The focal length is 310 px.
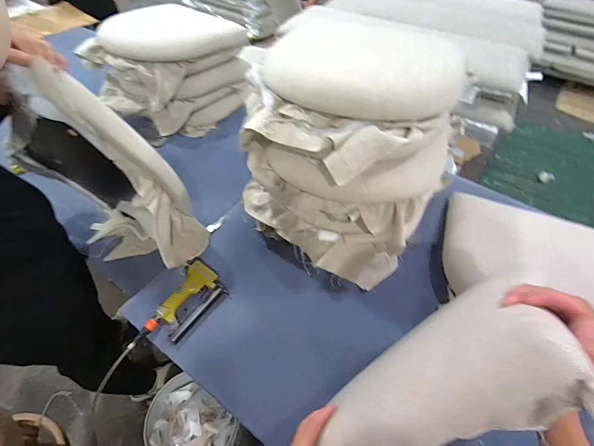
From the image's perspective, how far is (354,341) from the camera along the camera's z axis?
2.521 feet

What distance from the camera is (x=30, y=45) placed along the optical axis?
1.756 ft

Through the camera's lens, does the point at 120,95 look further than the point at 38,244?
Yes

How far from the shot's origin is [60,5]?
198.2 cm

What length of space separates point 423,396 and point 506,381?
0.247 ft

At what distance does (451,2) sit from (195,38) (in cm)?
152.6

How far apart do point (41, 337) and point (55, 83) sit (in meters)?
0.747

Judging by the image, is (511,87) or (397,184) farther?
(511,87)

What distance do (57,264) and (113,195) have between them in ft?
0.868

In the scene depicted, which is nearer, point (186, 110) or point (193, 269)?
point (193, 269)

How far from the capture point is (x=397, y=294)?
0.811 meters

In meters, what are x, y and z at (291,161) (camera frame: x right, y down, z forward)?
(-0.012, -0.142, 0.706)

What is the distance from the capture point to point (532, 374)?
0.246m

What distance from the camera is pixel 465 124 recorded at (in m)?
1.468

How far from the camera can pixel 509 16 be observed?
5.174ft

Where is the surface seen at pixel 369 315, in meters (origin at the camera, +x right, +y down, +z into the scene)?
(0.188, 0.237, 0.791)

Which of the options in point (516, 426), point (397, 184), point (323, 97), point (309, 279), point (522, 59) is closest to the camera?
point (516, 426)

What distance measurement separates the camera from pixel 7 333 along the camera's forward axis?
814 mm

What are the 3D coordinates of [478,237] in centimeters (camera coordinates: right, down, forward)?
(53.5, 4.4, 90.7)

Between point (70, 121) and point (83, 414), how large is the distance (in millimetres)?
1348

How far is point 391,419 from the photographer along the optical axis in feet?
1.018

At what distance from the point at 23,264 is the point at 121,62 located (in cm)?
71.8

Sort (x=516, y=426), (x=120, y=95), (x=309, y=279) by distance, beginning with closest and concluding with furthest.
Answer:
1. (x=516, y=426)
2. (x=309, y=279)
3. (x=120, y=95)
